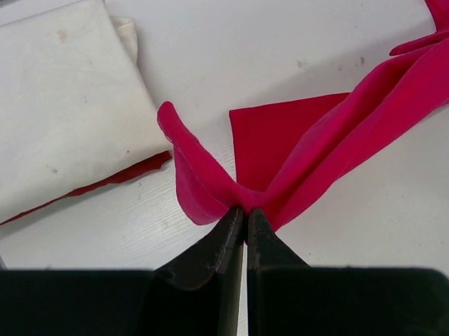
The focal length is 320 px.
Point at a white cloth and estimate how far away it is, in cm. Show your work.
Location: (77, 123)
Edge pixels: (35, 15), (83, 185)
Size in pixels = √((83 - 35)² + (185 - 15)²) = 177 px
True size ≈ 20.9 cm
Distance from the camera = focal length · true size / size in pixels = 320 · 20.9 / 177 = 37.8 cm
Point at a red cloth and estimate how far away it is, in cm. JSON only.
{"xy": [322, 152], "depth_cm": 18.4}
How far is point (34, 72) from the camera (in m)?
0.359
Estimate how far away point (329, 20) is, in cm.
49.2
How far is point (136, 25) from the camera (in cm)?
46.0
